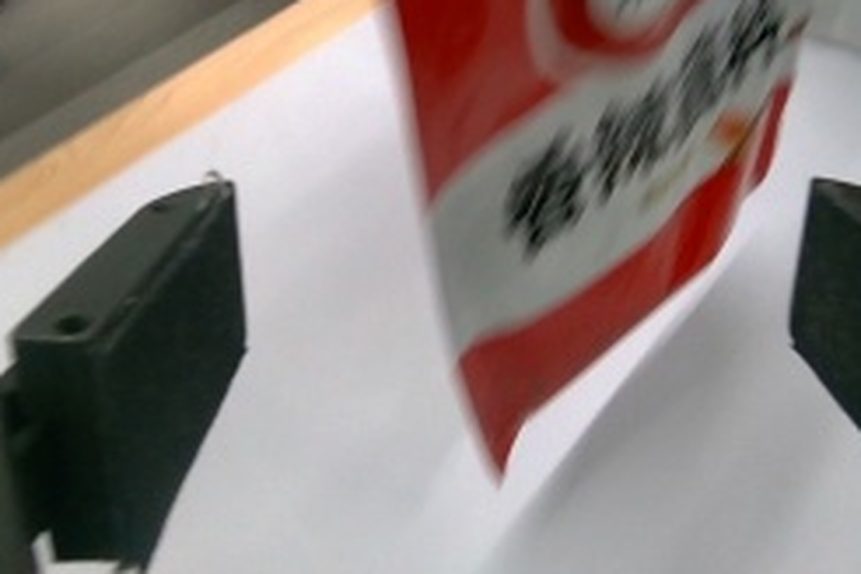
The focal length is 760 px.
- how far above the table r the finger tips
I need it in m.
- 0.181 m
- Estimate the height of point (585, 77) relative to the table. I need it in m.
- 0.165 m
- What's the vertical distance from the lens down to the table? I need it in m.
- 0.265 m
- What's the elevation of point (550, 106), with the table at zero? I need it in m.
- 0.163 m
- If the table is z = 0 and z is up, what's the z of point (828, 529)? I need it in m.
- 0.000 m
